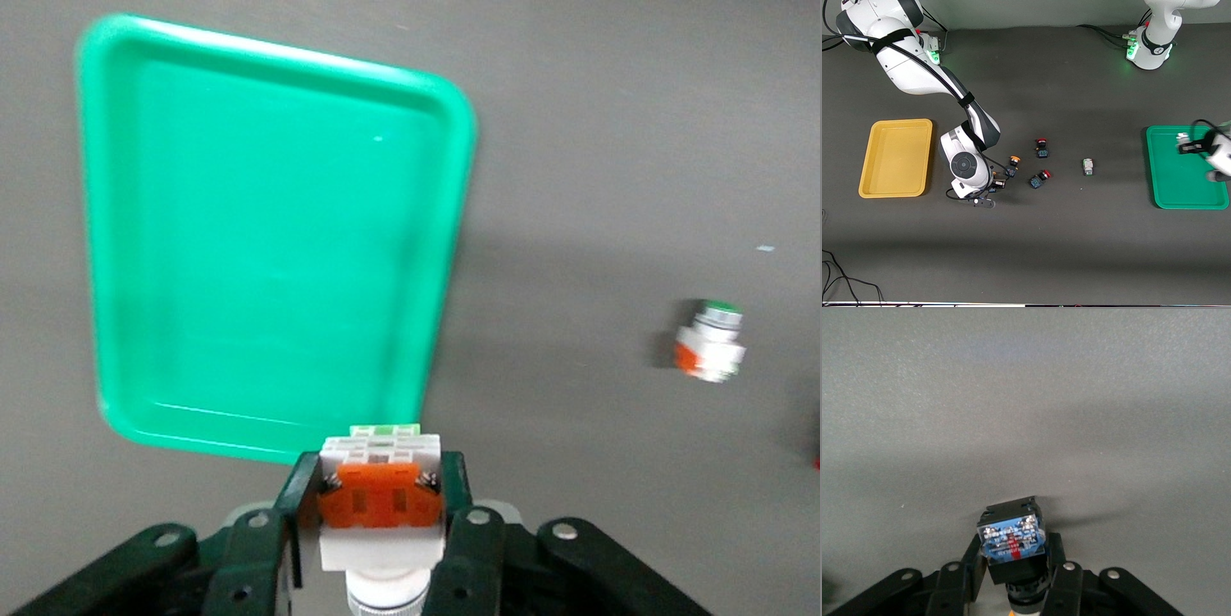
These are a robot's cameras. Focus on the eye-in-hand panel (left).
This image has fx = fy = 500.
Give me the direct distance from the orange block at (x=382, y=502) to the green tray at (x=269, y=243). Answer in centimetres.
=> Looks like 29.3 cm.
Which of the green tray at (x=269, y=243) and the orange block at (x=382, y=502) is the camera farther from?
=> The more distant is the green tray.
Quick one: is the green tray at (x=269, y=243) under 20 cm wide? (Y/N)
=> N.
